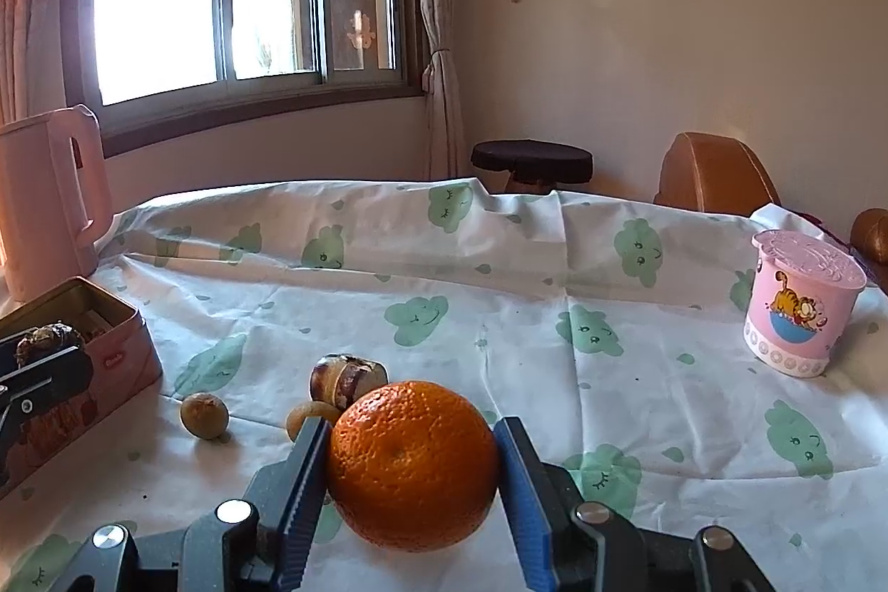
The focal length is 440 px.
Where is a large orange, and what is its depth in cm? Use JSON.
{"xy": [414, 458], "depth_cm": 9.6}
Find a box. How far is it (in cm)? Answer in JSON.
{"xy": [117, 336], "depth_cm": 22.7}
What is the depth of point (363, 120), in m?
1.85
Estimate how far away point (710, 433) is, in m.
0.20
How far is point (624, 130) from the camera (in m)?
1.97
